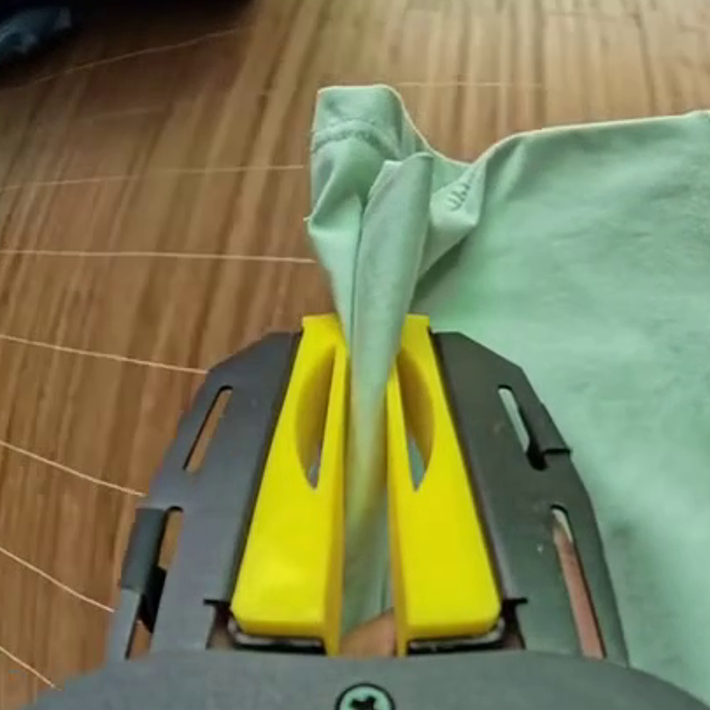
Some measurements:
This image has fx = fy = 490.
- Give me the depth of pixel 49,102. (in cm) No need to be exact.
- 39 cm.
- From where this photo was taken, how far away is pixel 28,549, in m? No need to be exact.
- Estimated at 0.29 m.
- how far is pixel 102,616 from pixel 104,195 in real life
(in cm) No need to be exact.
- It comes to 30 cm.
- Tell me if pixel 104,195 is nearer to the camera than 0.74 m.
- Yes.
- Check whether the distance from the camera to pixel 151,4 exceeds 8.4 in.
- Yes.
